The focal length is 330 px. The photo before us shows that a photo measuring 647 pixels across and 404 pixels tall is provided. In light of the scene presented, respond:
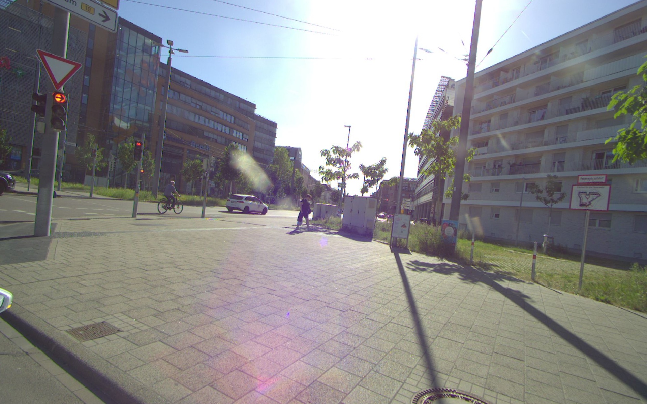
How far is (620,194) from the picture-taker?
2857 cm

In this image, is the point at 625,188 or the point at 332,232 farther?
the point at 625,188

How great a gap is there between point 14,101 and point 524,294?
64.8 m

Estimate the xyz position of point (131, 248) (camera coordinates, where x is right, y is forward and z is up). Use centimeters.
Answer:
(-421, 726, -79)

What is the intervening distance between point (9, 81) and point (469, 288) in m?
64.4

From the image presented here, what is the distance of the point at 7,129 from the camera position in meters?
46.7

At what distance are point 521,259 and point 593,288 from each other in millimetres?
6953

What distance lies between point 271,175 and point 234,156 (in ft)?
36.6

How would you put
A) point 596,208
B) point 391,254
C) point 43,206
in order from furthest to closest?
point 43,206 > point 391,254 > point 596,208

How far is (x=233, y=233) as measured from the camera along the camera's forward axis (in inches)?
470

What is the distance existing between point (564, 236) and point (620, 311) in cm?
3266

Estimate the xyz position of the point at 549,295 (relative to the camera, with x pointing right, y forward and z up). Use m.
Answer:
(4.63, 6.86, -1.67)

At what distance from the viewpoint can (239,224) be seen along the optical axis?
16154 millimetres

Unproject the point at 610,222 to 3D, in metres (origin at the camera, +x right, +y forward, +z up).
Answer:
(25.61, 29.85, -1.02)

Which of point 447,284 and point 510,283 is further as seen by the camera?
point 510,283

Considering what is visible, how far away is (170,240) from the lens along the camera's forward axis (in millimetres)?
8844

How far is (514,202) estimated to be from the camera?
38.3 m

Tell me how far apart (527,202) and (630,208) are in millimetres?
9474

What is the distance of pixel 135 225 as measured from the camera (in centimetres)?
1150

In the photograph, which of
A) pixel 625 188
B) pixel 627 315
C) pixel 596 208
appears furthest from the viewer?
pixel 625 188

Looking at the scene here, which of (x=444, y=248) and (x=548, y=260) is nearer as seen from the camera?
(x=444, y=248)

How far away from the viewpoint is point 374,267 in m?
7.83

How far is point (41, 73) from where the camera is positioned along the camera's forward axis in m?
7.26
